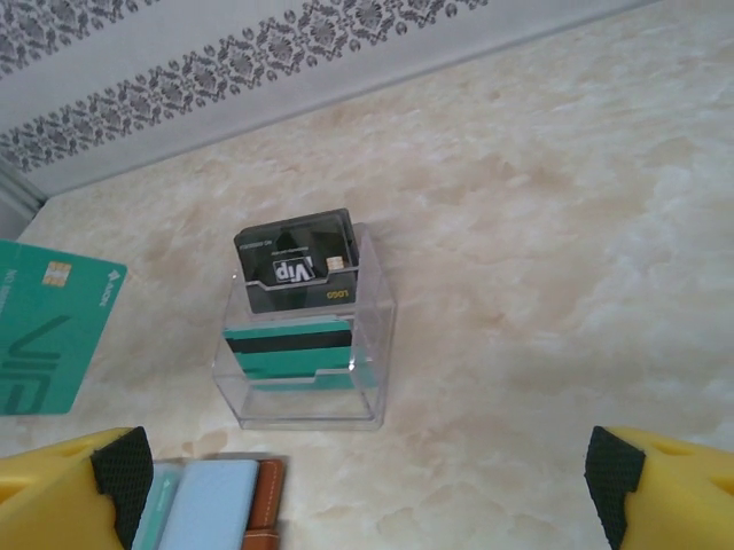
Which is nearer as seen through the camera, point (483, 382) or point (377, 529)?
point (377, 529)

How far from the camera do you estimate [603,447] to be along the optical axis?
0.287ft

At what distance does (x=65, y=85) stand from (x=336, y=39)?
0.403 meters

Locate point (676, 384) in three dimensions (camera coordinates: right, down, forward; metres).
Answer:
(0.157, 0.053, 0.227)

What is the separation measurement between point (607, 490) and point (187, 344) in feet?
1.203

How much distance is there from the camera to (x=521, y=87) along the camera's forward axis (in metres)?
0.432

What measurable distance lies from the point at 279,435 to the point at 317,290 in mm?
100

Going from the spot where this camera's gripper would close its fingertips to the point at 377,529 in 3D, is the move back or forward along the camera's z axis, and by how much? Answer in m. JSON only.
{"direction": "forward", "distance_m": 0.146}

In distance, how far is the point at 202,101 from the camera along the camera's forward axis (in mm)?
627

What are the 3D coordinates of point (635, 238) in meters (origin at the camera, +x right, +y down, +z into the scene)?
(0.172, -0.026, 0.286)

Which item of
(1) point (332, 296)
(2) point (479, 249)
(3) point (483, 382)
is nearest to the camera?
(3) point (483, 382)

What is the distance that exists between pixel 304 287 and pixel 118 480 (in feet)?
0.753

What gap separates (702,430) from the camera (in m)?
0.211

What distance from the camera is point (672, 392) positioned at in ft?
0.739

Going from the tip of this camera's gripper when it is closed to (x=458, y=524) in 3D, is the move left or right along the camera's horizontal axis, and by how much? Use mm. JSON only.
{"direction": "right", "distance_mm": 45}

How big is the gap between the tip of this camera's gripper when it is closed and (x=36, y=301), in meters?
0.171

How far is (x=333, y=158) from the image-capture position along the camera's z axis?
484 mm

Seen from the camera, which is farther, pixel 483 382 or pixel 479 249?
pixel 479 249

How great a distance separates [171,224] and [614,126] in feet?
1.537

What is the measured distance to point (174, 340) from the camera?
40.0 cm

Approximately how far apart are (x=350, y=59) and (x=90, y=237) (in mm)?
417

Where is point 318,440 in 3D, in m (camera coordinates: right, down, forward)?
(-0.031, 0.102, 0.286)

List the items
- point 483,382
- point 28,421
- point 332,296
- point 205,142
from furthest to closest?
1. point 205,142
2. point 28,421
3. point 332,296
4. point 483,382

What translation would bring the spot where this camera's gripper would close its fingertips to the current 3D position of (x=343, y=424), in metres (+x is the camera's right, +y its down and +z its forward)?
(-0.016, 0.056, 0.192)

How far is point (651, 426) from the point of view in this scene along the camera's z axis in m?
0.219

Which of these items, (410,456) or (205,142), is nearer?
(410,456)

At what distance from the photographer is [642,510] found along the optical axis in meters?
0.076
